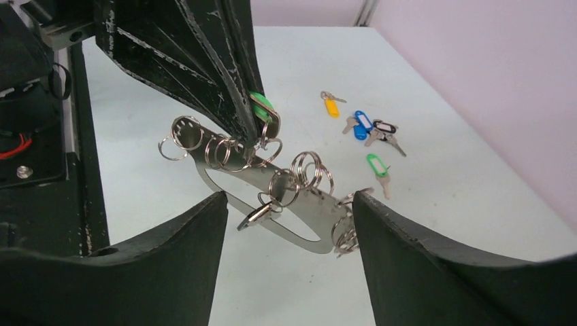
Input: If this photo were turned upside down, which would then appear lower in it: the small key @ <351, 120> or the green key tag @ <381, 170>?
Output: the small key
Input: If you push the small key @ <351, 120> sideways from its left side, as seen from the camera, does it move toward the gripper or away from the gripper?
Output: away from the gripper
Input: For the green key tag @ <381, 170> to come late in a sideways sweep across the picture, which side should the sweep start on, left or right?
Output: left
